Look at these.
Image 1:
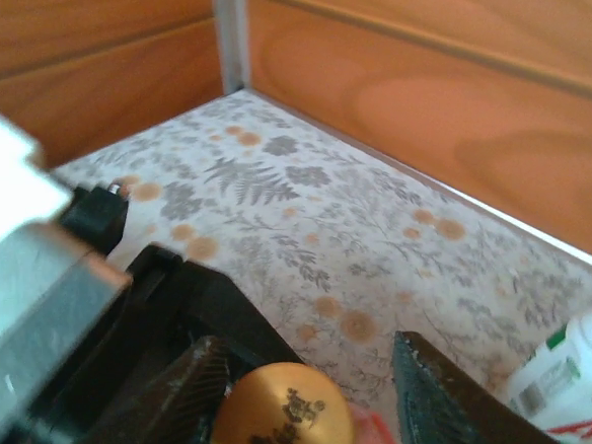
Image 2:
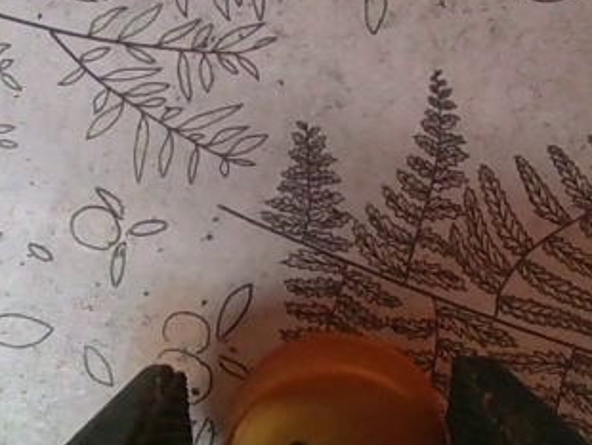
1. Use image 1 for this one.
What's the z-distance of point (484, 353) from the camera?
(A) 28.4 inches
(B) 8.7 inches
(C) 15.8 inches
C
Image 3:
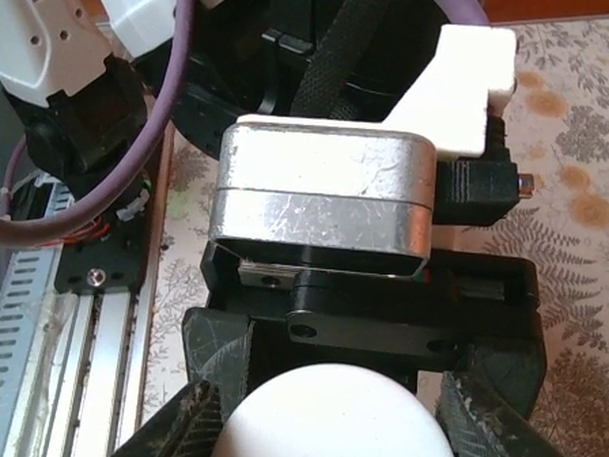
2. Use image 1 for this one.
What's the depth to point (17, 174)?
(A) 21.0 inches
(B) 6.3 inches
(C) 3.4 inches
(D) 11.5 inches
C
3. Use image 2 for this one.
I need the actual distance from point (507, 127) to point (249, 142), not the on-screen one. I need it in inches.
1.4 inches.
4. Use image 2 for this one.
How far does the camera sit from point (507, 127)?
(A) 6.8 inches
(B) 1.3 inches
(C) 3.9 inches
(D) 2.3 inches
C
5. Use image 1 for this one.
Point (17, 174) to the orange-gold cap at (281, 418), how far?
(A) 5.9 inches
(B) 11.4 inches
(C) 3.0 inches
C
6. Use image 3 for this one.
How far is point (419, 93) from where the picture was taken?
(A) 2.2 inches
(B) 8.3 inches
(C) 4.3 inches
C
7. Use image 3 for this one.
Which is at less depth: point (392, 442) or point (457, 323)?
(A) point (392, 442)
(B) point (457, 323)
A
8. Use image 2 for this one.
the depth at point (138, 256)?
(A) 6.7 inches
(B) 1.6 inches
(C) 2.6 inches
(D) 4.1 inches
D
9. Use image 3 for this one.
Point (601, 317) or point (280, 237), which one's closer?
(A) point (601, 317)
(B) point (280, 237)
B
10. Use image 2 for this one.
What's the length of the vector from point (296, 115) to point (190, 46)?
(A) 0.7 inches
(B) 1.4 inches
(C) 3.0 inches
A
